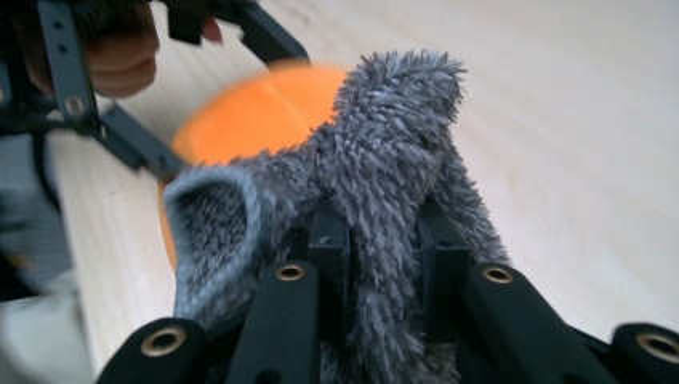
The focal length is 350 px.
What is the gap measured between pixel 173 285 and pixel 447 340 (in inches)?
6.49

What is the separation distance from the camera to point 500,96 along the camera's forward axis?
0.875 ft

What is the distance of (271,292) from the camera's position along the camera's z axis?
0.204 feet

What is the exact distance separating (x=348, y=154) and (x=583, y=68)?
0.29 meters

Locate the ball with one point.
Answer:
[241,120]

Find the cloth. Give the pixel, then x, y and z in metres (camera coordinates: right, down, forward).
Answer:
(385, 144), at (0.011, -0.011, 0.080)

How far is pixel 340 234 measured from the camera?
0.243ft

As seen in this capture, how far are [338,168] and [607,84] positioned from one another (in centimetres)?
28.6

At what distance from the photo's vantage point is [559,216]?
19.7 cm

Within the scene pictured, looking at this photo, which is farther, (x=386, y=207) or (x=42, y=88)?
(x=42, y=88)

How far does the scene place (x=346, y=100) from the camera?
88mm

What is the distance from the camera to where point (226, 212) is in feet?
0.30

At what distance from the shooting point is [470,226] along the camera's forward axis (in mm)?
95

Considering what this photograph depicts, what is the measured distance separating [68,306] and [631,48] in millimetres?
511

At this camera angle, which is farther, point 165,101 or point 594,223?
point 165,101

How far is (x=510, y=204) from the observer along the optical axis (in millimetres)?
205

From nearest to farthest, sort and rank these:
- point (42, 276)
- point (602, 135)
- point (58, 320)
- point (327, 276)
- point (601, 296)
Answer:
1. point (327, 276)
2. point (601, 296)
3. point (602, 135)
4. point (58, 320)
5. point (42, 276)

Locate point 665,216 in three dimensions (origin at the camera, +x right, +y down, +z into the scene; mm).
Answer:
(180, 14, 191)

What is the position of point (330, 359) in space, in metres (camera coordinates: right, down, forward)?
(-0.002, 0.036, 0.075)
